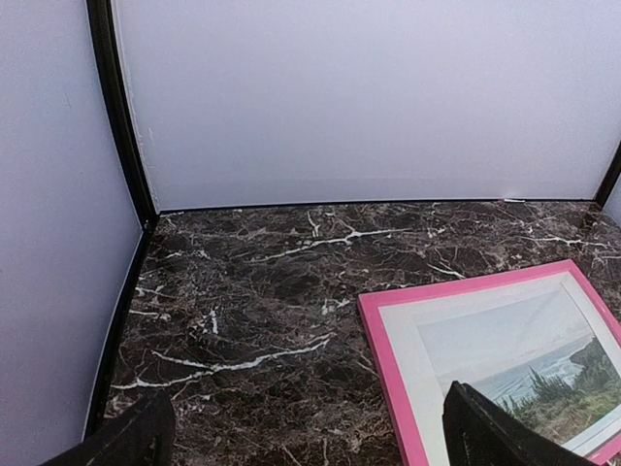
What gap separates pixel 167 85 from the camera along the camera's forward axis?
0.480m

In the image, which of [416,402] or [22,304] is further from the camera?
[416,402]

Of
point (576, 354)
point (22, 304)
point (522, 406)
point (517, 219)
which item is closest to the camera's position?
point (22, 304)

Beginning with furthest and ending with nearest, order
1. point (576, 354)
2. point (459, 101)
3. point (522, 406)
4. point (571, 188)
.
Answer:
point (571, 188)
point (459, 101)
point (576, 354)
point (522, 406)

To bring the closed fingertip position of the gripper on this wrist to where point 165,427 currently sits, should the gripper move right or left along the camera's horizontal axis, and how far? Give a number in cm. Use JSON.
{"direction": "left", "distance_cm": 4.5}

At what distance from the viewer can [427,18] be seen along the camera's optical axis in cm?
44.0

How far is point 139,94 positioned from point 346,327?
0.491m

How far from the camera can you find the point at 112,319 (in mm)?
446

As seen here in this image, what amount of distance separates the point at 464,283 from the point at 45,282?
1.850 ft

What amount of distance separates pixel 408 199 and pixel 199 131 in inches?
17.00

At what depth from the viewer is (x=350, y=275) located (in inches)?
19.19

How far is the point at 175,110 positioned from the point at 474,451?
0.579m

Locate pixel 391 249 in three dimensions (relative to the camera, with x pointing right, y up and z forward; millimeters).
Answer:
(146, -25, 530)

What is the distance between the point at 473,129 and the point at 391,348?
0.455m

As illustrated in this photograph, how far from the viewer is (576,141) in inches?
23.51

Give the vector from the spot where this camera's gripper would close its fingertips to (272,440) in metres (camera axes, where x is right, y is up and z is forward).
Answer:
(-0.034, -0.162, 0.212)

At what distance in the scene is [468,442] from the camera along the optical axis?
75 mm

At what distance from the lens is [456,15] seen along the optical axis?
433mm

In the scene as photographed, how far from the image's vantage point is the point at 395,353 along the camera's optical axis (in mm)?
375

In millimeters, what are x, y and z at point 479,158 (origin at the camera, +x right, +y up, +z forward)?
(370, 157, 614)

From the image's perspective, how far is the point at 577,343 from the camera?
360 mm

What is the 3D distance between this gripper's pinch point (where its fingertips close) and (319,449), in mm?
266

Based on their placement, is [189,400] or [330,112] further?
[330,112]

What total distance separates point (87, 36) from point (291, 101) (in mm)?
353

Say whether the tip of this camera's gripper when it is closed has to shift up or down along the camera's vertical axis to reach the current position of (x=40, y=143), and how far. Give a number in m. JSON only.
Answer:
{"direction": "up", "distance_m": 0.161}

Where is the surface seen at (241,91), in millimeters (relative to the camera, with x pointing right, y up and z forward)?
(-99, 232, 503)
